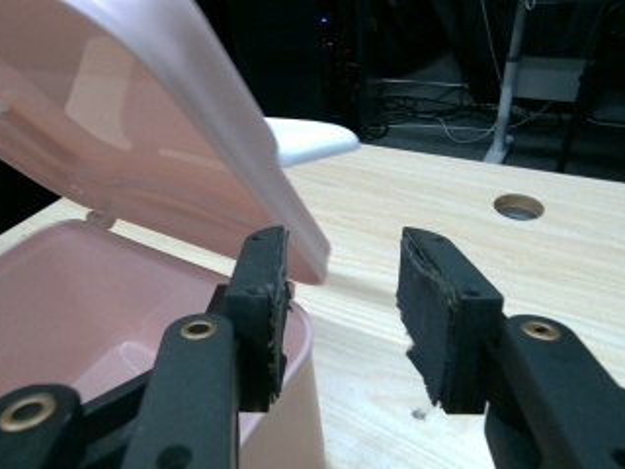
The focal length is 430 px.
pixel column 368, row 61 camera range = 187.1 centimetres
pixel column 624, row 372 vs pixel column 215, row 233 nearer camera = Pixel column 215, row 233
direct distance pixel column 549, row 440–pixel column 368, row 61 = 199.5 centimetres
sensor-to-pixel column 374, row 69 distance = 218.7 centimetres
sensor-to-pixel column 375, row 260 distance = 41.1 centimetres
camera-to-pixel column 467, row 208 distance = 46.5 centimetres
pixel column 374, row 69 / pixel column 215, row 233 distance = 216.5 centimetres
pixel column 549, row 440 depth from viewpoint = 5.1 centimetres
